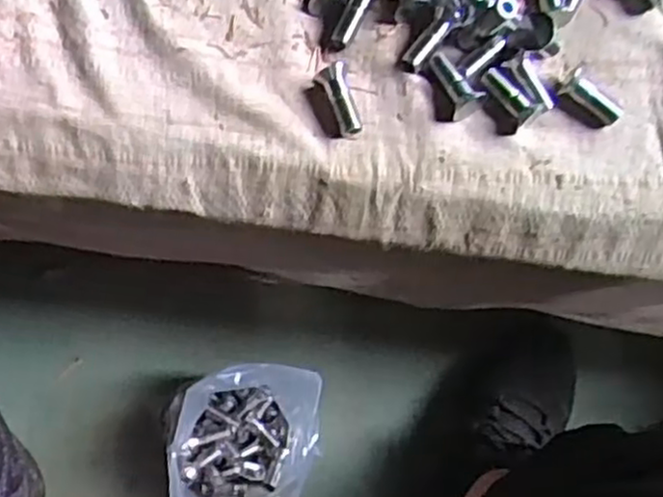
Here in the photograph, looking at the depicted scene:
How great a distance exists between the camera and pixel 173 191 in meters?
0.38

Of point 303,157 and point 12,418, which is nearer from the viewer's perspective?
point 303,157

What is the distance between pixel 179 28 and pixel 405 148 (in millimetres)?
133

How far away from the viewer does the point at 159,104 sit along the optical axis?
38.0cm

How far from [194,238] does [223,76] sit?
208 mm

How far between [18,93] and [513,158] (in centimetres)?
25.7

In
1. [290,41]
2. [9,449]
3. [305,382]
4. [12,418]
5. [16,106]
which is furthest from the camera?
[12,418]

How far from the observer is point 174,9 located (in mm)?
395

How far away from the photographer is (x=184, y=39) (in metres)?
0.39

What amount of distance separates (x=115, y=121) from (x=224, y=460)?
0.985 ft

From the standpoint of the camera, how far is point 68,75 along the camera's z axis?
1.237 ft

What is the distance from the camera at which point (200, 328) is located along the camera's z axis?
65.2 centimetres

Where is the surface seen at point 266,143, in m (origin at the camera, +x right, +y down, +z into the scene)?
(-0.033, -0.053, 0.383)

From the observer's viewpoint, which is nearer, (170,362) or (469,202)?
(469,202)

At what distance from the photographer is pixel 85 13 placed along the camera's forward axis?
0.39 metres

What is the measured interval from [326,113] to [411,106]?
46 millimetres

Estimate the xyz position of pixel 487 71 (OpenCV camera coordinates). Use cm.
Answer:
(8.2, -9.3, 40.9)

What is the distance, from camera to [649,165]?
0.42 meters

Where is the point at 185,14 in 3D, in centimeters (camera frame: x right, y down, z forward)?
(-7.7, -12.2, 39.6)

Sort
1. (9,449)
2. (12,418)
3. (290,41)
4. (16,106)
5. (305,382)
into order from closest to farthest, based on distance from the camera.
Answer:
(16,106) → (290,41) → (305,382) → (9,449) → (12,418)

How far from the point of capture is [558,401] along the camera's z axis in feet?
2.13

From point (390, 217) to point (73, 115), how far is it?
17.1cm

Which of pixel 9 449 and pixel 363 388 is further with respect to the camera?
pixel 363 388
